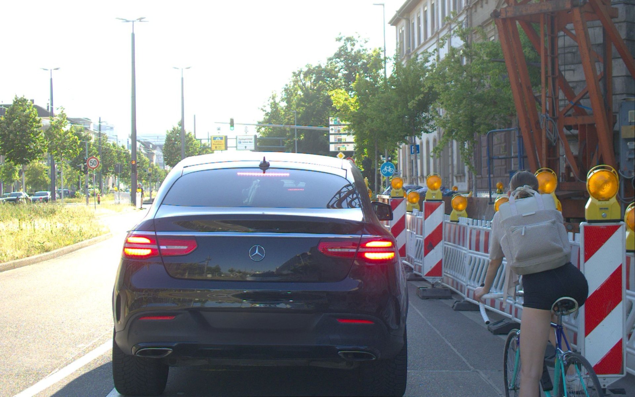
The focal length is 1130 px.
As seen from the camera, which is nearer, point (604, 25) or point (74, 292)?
point (74, 292)

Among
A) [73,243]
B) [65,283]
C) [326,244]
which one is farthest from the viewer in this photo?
[73,243]

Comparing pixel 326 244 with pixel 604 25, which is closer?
pixel 326 244

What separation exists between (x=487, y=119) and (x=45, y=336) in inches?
831

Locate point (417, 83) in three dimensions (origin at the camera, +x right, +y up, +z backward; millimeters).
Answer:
(3758, 4049, -41558)

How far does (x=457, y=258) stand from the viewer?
50.5 ft

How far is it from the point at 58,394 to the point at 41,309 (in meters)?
5.41

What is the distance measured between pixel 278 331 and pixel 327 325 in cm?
32

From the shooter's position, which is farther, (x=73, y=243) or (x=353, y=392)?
(x=73, y=243)

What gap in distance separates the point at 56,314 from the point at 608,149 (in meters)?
7.82

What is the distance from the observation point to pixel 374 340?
23.1ft

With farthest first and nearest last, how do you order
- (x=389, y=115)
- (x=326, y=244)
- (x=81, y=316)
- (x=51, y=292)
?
(x=389, y=115) > (x=51, y=292) > (x=81, y=316) > (x=326, y=244)

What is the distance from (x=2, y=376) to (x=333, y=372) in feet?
8.85

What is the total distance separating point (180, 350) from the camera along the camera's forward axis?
701cm

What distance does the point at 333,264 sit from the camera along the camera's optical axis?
6975 mm

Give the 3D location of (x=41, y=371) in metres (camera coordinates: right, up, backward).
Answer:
(-2.19, -1.41, -9.07)

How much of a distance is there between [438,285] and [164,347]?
1069 centimetres

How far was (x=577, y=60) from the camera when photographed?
17615 mm

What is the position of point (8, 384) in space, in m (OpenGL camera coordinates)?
(-2.31, -1.42, -8.52)

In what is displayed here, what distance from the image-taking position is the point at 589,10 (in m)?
14.5

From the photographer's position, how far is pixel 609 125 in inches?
593

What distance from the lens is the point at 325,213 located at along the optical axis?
7.20 metres

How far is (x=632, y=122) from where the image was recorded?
49.6 feet
